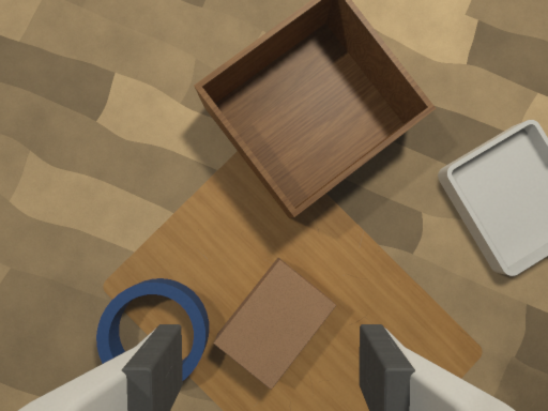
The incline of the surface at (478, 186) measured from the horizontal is 0 deg.
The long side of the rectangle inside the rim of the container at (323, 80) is 14.5 centimetres.
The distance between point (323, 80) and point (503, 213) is 22.6 centimetres.
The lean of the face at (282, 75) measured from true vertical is 90 deg.
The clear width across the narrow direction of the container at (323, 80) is 13.0 centimetres.
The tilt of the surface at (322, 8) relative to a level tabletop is 90 deg.
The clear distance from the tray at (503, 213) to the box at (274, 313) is 15.8 centimetres.
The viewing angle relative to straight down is 4 deg.
